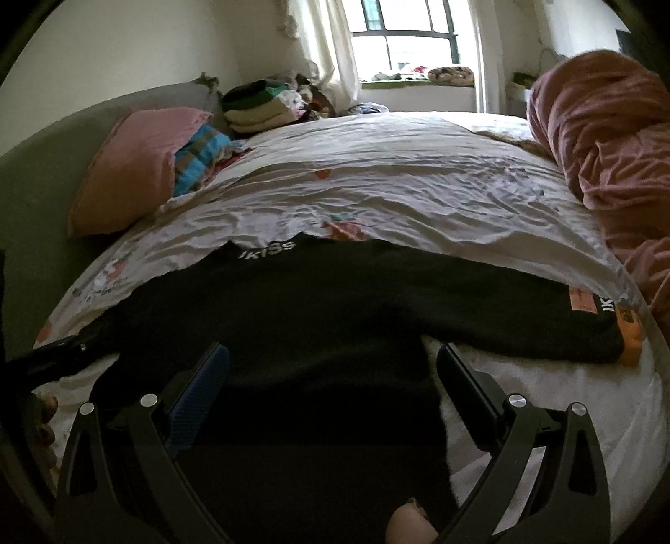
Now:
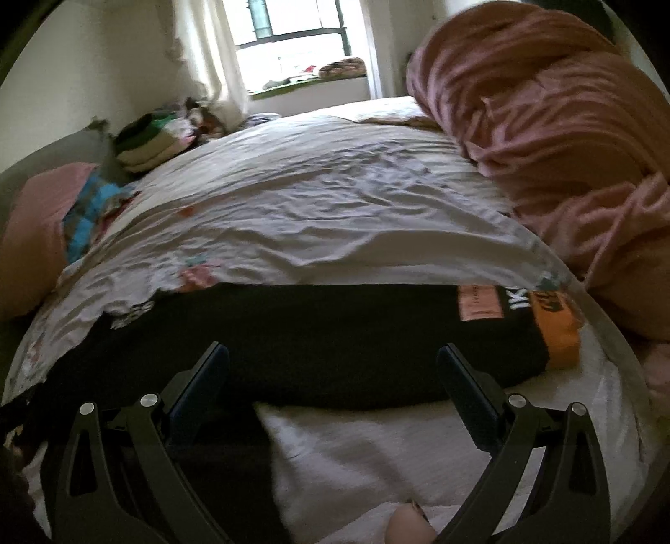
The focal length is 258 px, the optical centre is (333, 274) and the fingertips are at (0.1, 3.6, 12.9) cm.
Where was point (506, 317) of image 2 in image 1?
[599, 315]
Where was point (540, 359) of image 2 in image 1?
[615, 353]
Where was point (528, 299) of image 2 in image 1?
[613, 307]
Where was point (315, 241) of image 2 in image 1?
[462, 225]
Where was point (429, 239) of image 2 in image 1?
[550, 246]
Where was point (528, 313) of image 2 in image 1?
[612, 316]
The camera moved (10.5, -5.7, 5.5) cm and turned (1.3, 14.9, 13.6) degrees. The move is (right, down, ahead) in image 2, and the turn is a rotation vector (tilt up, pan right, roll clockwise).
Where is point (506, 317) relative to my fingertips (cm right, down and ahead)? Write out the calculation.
Match in image 1: (599, 315)
Lens distortion: too large to triangulate
Depth by eye ≈ 19.7 cm
Right of the camera ≈ 16.1 cm
Down from the camera ≈ 4.0 cm
Offset = (right, down, depth) - fingertips = (16.1, 4.0, 19.7) - (0.1, 3.6, 12.9) = (16.0, 0.4, 6.8) cm
Would closing now pinch that exact spot? no
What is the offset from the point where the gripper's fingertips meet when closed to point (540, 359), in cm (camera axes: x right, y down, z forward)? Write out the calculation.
Match in image 1: (615, 353)
Lens distortion: too large to triangulate
Depth by eye ≈ 15.6 cm
Right of the camera ≈ 17.6 cm
Down from the camera ≈ 7.2 cm
Offset = (right, down, depth) - fingertips = (17.6, 7.2, 15.6) - (0.1, 3.6, 12.9) = (17.5, 3.6, 2.7) cm
Would closing now pinch that exact spot? no
